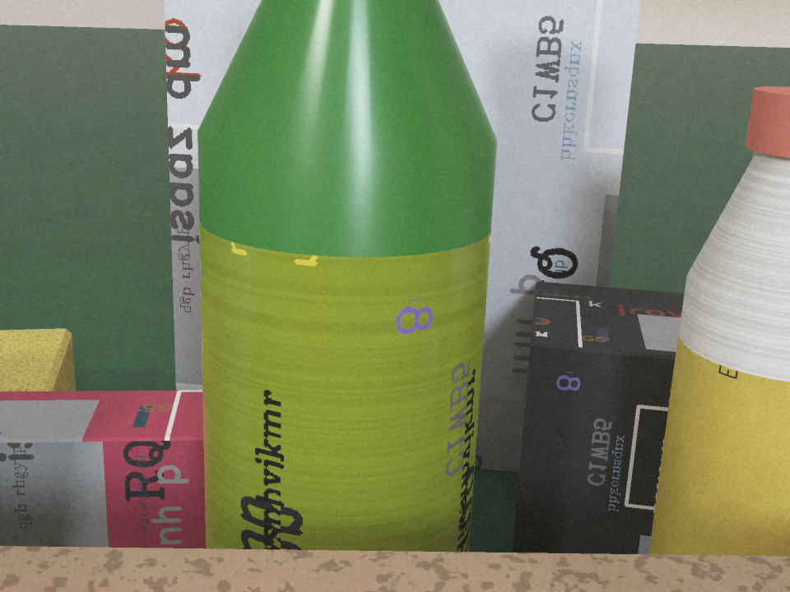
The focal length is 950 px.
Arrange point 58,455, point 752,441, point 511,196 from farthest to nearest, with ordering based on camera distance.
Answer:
point 511,196
point 58,455
point 752,441

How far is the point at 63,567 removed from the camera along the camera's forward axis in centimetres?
15.1

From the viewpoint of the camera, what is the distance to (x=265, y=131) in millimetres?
181

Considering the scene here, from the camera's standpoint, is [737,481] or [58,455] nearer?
[737,481]

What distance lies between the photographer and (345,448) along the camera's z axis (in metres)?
0.194

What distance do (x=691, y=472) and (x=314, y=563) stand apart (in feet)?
0.357

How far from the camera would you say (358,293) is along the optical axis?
0.606 ft

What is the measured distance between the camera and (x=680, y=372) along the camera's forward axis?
22.8 cm

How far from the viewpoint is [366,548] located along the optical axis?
20.2 cm

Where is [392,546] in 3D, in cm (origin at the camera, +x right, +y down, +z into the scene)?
(0.0, 5.4, 20.4)

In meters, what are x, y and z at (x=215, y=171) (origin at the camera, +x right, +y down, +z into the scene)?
(-0.036, -0.025, 0.190)

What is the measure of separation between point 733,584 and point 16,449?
7.45 inches

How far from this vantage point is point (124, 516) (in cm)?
26.9

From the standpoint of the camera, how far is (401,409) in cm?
19.5

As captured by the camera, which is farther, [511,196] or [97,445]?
[511,196]

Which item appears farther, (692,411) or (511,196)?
(511,196)

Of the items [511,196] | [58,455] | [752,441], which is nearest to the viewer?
[752,441]

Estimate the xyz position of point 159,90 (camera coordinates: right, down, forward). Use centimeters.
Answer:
(-41.0, -35.8, 165.8)

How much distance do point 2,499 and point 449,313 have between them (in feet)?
0.482

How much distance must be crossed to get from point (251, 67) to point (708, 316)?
114 millimetres

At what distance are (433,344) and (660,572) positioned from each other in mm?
63

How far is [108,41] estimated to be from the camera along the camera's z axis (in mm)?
3147

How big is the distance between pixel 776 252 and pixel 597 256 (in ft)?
0.383
